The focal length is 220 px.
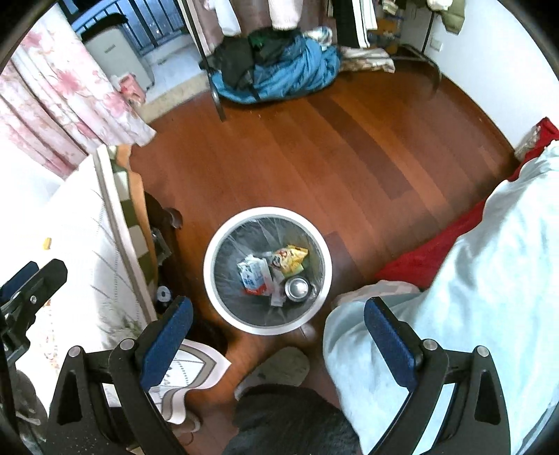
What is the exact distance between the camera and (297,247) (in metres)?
0.517

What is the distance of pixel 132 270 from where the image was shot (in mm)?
364

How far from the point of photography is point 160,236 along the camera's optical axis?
2.200 ft

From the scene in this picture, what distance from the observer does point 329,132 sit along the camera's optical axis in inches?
31.62

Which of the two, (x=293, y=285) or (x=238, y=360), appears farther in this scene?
(x=238, y=360)

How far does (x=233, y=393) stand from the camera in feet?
1.879

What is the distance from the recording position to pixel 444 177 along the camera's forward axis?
687 millimetres

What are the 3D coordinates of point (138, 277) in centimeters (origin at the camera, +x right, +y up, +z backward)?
(-28.9, -8.2, -37.5)

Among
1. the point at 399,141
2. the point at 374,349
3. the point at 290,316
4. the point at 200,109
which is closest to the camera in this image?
the point at 374,349

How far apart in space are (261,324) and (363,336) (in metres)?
0.255

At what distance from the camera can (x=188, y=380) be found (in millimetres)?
304

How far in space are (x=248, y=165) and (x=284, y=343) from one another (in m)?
0.646

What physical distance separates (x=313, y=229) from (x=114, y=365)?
39.2 cm

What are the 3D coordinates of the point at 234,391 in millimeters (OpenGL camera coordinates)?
(-145, -510, -576)

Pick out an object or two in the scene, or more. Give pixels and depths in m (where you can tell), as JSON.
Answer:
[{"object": "blue-and-white milk carton", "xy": [252, 275], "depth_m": 0.534}, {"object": "red-brown wooden floor", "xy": [314, 147], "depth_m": 0.789}, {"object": "clear liner", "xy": [228, 282]}, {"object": "silver-topped drink can", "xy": [297, 287], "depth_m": 0.503}]

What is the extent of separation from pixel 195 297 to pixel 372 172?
78.2cm

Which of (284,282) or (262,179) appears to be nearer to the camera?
(284,282)

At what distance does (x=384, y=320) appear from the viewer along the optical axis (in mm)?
83
